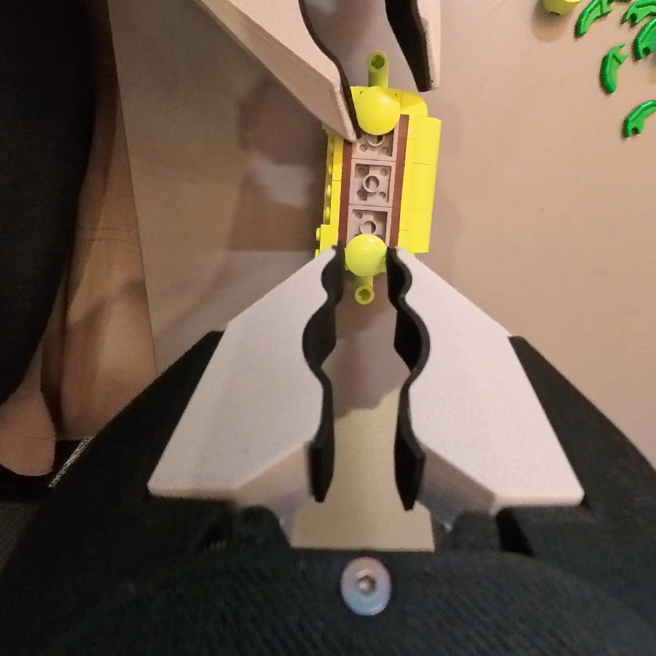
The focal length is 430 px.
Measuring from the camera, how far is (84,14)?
182 mm

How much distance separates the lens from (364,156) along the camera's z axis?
14.7cm

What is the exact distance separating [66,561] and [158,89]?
7.28 inches

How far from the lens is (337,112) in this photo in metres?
0.130

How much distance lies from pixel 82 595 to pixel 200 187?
0.170 metres

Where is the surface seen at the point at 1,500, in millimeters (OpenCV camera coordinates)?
(-182, 94, 275)

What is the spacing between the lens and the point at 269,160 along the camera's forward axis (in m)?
0.189

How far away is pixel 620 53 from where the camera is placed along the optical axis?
16.0cm

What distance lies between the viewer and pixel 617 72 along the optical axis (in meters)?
0.165

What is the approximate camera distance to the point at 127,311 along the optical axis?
9.42 inches

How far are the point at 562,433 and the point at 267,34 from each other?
116mm

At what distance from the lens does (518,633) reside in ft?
0.157

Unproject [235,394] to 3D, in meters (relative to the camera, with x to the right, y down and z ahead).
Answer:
(-0.016, 0.011, 0.083)

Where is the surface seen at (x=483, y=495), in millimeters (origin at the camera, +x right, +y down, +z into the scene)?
(24, 24, 65)

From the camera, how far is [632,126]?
0.167 m
